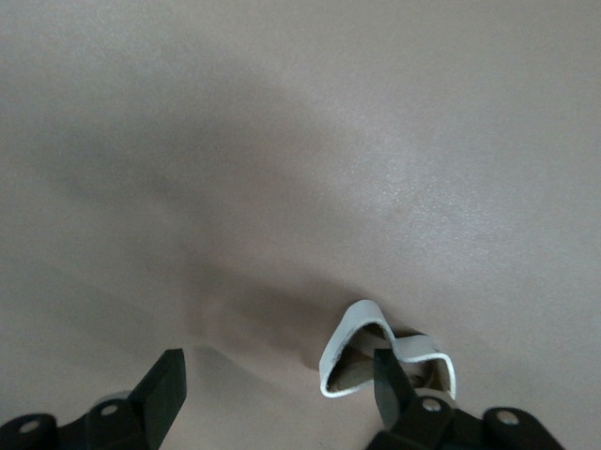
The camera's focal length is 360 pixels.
Query: Pixel (47, 202) closer than 65 millimetres to the lens? Yes or no?
Result: no
Query: How do pixel (235, 91) and the beige scrap @ (362, 342) compare, which is closer to the camera?
Result: pixel (235, 91)
Query: Measure the beige scrap @ (362, 342) to pixel (235, 91), straight line. Report lengths in millimeters. Roughly is fine. Just the number.
Result: 115
Query: Of pixel (239, 284) and pixel (143, 423), which lies nearer to the camera?
Result: pixel (143, 423)
Query: Guess how far pixel (297, 159) is from the lens. Report lengths in millimeters. Roughly is fine. Just the number.
Result: 141
Query: Looking at this photo, what's the depth of pixel (212, 77) in millimeters? Roughly is fine. Just the number.
Result: 134
